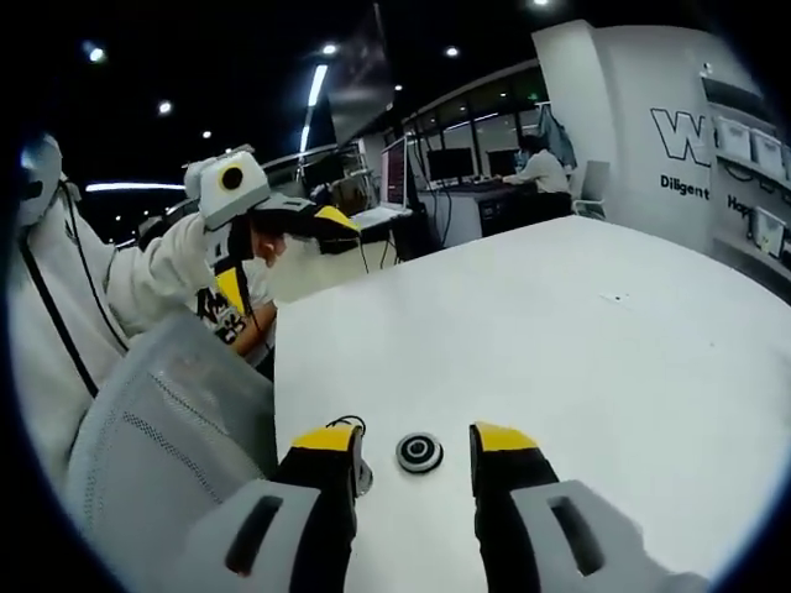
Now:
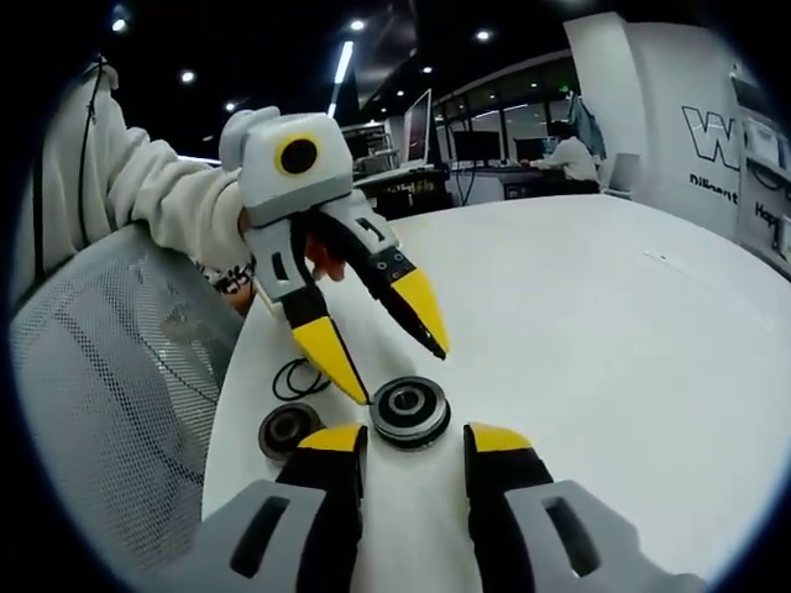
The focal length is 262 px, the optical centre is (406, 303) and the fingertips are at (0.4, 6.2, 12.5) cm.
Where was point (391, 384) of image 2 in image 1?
[406, 438]
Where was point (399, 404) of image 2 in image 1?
[413, 450]
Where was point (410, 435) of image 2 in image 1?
[420, 467]
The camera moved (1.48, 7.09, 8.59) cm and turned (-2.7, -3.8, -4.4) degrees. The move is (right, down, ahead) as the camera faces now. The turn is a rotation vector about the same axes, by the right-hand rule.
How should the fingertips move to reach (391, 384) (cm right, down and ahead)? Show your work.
Same point in image 1: (406, 438)
Lens distortion: too large to triangulate
Depth ~ 14.4 cm
Right of the camera ~ -0.9 cm
Down from the camera ~ 4.6 cm
Offset = (right, down, depth) - fingertips = (-0.9, 4.6, 14.4) - (0.4, 6.2, 12.5) = (-1.3, -1.6, 1.9) cm
Between the fingers? no
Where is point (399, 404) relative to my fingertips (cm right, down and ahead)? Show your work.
Same point in image 1: (413, 450)
Lens distortion: too large to triangulate
Depth ~ 13.1 cm
Right of the camera ~ -0.4 cm
Down from the camera ~ 5.3 cm
Offset = (right, down, depth) - fingertips = (-0.4, 5.3, 13.1) - (0.4, 6.2, 12.5) = (-0.8, -0.9, 0.6) cm
Between the fingers? maybe
